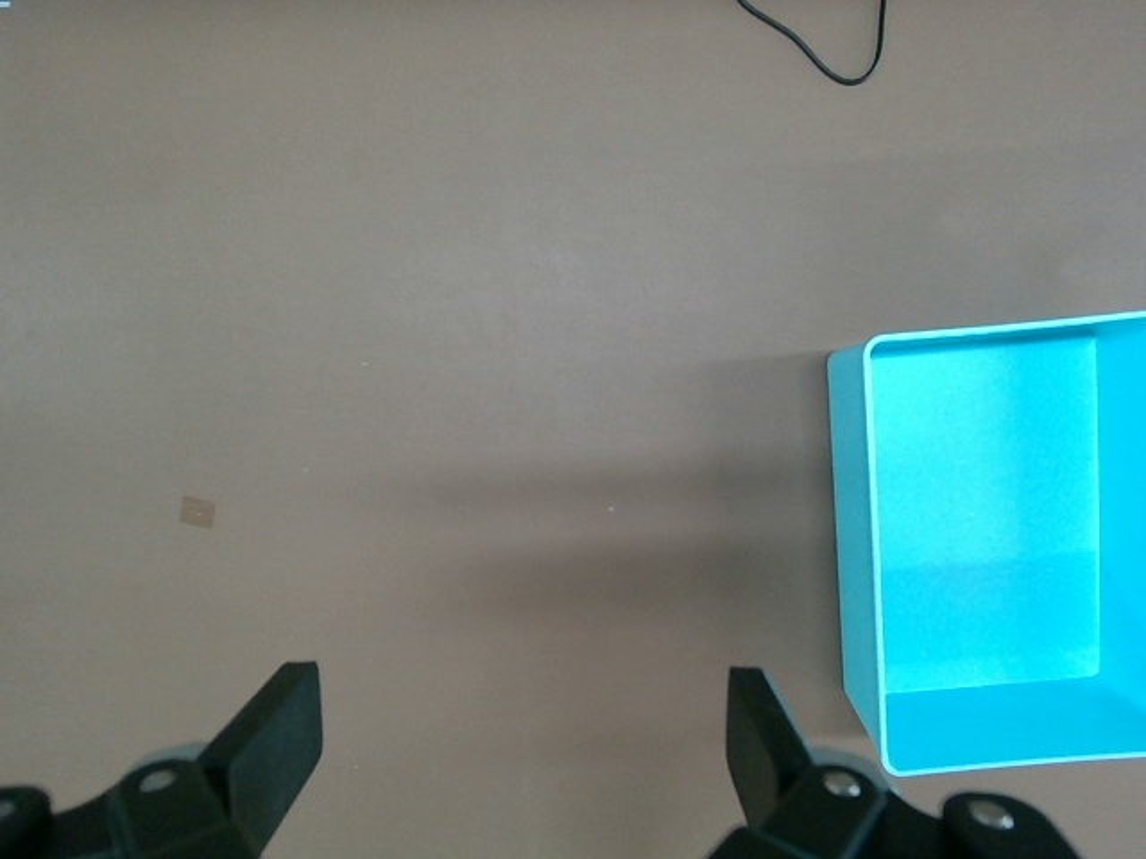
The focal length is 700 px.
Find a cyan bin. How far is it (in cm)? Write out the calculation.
Position in the image: (989, 446)
Edges: (985, 329), (1009, 765)
Size in pixels = sqrt((1009 - 985)^2 + (765 - 329)^2) = 437 px
True size ≈ 33.4 cm
Distance = focal length * true size / size in pixels = 700 * 33.4 / 437 = 53.5 cm
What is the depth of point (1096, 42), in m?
0.545
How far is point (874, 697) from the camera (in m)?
0.512
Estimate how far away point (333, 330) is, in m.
0.569
